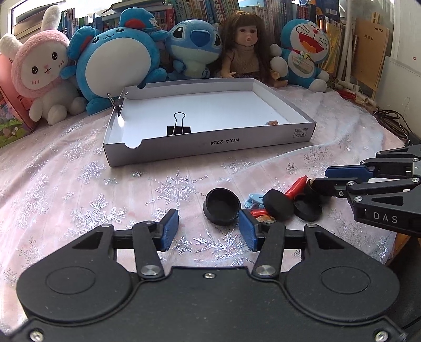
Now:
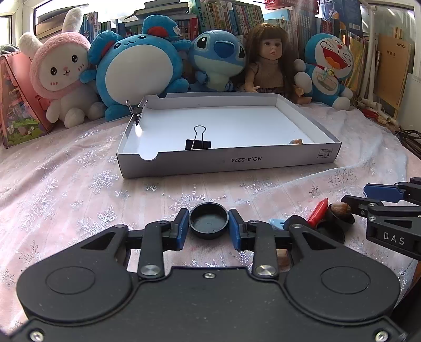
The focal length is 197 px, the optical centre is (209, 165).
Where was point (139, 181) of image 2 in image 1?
[125, 168]
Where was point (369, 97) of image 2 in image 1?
[347, 79]
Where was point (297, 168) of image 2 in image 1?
[273, 147]
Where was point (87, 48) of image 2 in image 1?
[66, 44]
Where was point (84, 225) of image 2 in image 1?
[78, 214]
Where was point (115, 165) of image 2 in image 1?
[101, 156]
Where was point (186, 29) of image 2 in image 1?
[163, 20]
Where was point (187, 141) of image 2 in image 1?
[168, 127]
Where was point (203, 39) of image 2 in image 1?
[179, 29]
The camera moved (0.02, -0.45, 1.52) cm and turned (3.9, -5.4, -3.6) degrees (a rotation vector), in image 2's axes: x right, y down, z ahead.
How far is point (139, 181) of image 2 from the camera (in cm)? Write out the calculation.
Match in image 1: (125, 168)
Lens distortion: too large to triangulate
Estimated depth ≈ 21.4 cm
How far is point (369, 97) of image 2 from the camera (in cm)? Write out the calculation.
Match in image 1: (347, 79)
Lens distortion: too large to triangulate
Estimated depth ≈ 53.5 cm
